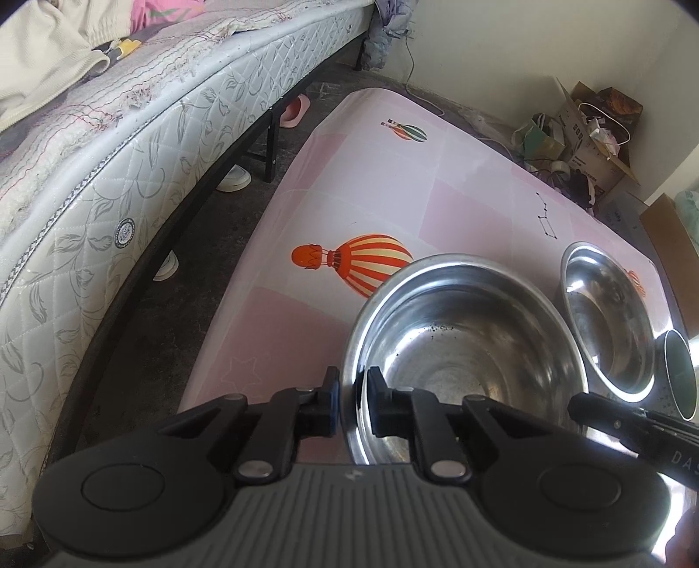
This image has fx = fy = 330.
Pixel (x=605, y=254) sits 275 mm from the camera.
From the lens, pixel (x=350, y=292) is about 236 mm away.
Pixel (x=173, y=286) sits 701 mm from the camera.
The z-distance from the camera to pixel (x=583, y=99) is 1068 mm.
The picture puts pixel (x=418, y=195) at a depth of 303 mm.
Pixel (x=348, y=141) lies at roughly 318 mm from the camera.
